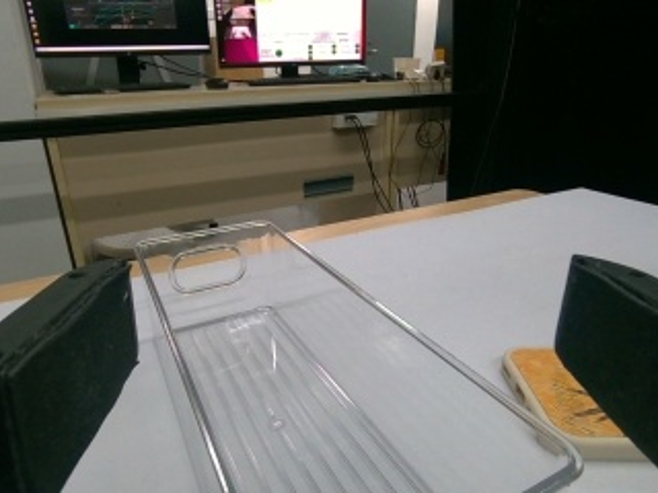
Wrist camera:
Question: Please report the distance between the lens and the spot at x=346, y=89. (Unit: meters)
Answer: Approximately 1.618 m.

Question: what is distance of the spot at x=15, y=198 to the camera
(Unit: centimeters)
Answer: 117.3 cm from the camera.

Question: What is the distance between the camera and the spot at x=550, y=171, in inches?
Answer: Its depth is about 60.0 in.

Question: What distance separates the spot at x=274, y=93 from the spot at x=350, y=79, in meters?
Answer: Approximately 0.446 m.

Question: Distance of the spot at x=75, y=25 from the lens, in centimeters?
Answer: Maybe 144.9 cm.

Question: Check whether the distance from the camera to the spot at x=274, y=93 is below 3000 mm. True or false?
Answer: true

